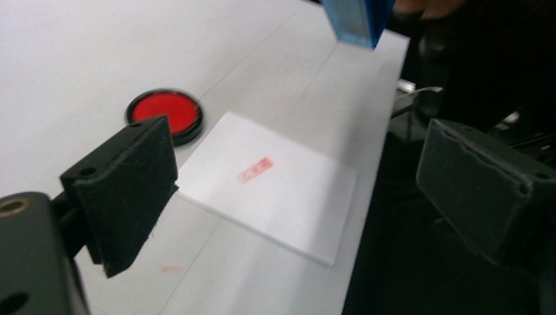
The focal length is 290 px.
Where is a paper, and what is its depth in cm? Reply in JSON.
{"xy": [278, 188], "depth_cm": 25.2}
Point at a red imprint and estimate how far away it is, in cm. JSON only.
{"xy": [265, 163], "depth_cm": 26.6}
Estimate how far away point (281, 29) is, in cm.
43.7
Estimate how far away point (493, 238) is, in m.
0.065
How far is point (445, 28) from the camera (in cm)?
28.8
